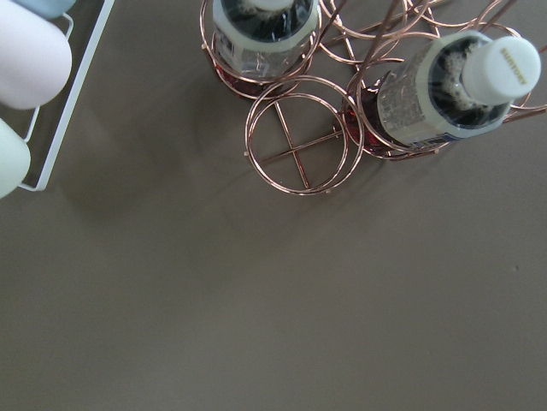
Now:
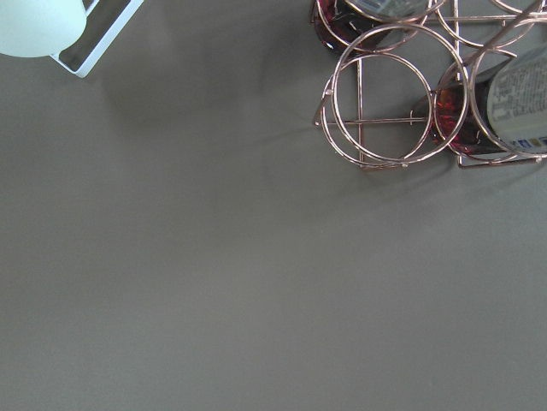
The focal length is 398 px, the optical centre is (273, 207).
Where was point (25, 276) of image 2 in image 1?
[50, 376]
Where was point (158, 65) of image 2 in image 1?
[104, 159]
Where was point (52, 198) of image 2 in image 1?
[51, 302]
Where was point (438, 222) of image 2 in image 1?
[389, 212]
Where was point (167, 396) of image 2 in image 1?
out of view
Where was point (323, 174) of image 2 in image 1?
[276, 204]
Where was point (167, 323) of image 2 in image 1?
[185, 376]
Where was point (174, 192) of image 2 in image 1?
[154, 262]
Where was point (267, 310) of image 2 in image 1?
[268, 336]
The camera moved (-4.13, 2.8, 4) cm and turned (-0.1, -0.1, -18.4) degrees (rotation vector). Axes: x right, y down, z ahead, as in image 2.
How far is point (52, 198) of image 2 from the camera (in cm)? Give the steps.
Same point in image 1: (51, 302)
Lens distortion: small
With the camera's turn undone = (51, 302) rotated by (0.1, 0.1, 18.4) degrees = (33, 226)
Disparity in y = 226 - 198 = 28 px
Pixels from centre = 226 - 207 = 19 px
Depth = (focal length * move down - pixels from centre * move ahead) / disparity = (398 * 2.8 - 19 * 4) / 28 = (1114.4 - 76) / 28 = 1038.4 / 28 = 37.1 cm
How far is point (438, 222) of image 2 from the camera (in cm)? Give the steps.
Same point in image 1: (389, 212)
Lens distortion: small
With the camera's turn undone = (389, 212) rotated by (0.1, 0.1, 18.4) degrees = (382, 248)
Disparity in x = 382 - 438 = -56 px
Pixels from centre = 382 - 273 = 109 px
Depth = (focal length * move right - pixels from centre * move ahead) / disparity = (398 * (-4.13) - 109 * 4) / (-56) = (-1643.74 - 436) / (-56) = -2079.74 / (-56) = 37.1 cm
